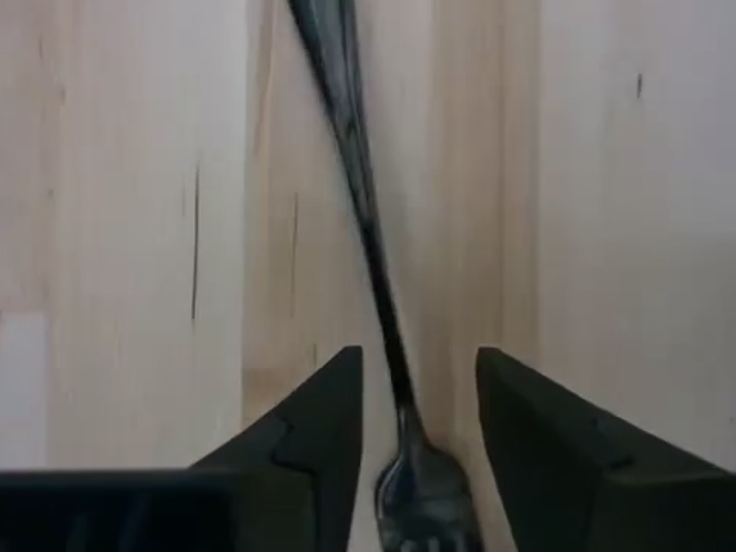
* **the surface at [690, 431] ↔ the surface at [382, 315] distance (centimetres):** 9.1
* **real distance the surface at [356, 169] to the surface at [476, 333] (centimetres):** 5.1
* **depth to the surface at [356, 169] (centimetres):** 12.2
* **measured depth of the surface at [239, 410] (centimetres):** 12.3
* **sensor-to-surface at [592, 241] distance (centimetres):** 12.7
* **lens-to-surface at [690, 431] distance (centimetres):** 13.2
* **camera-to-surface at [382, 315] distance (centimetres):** 12.4
